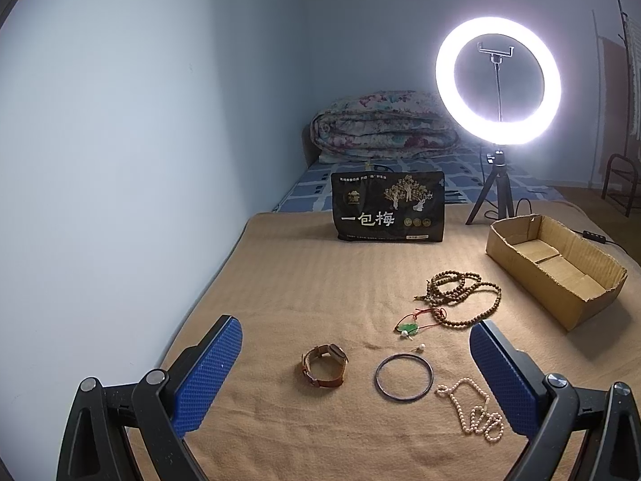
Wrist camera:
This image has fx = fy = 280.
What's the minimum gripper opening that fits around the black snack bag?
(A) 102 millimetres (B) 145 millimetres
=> (B)
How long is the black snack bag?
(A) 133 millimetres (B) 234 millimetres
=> (B)
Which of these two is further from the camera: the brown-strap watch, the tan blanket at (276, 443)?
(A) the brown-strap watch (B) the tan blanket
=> (A)
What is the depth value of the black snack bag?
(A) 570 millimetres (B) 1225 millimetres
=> (A)
